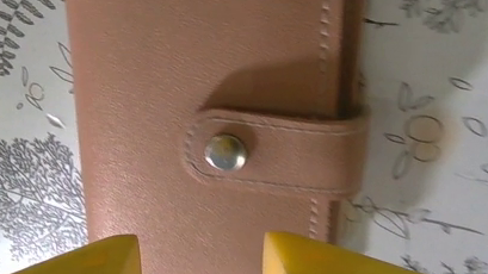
Measured along the approach axis, the fingertips are short of the silver snap button located at (223,151) by 3 cm.
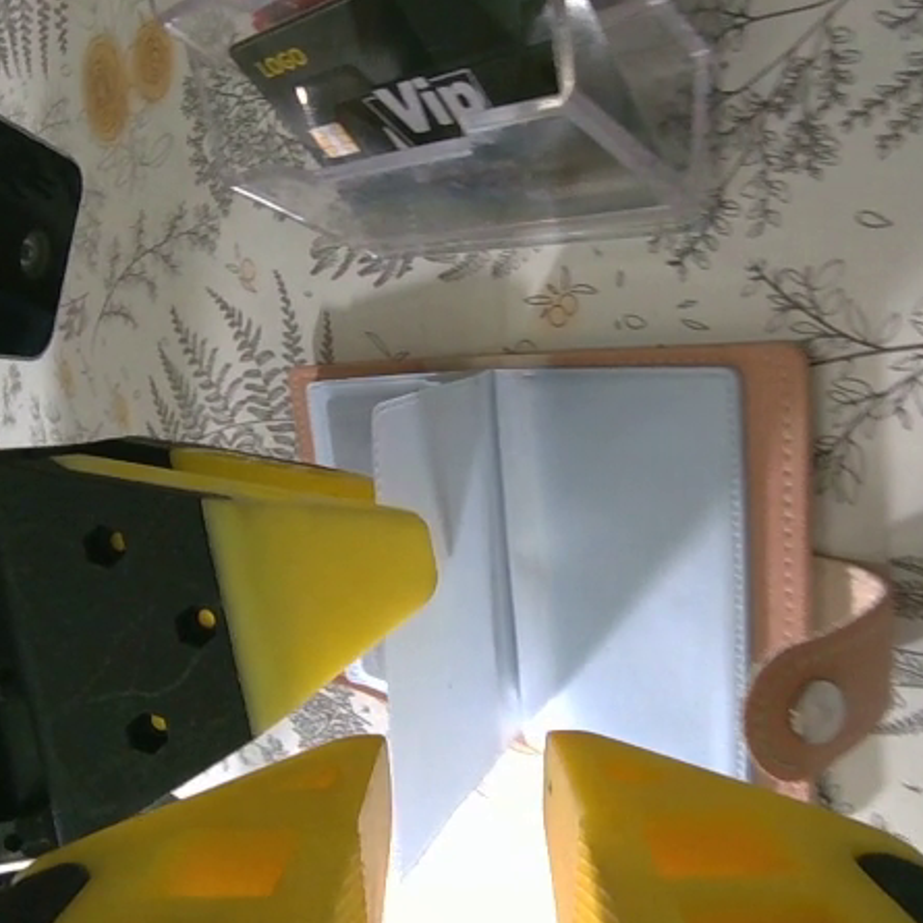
Measured along the approach axis, the fingertips are short of the wallet located at (633,594) by 8 cm.
